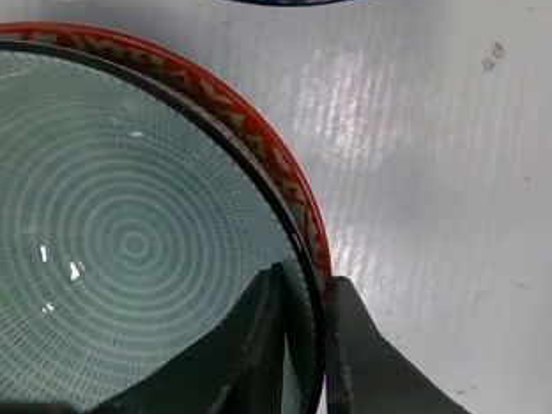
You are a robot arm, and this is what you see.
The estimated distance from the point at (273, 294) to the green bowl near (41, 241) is 3.1 inches.
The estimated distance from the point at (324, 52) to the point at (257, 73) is 0.8 inches.
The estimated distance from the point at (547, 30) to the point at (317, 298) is 5.0 inches.
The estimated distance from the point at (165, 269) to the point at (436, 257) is 3.5 inches.
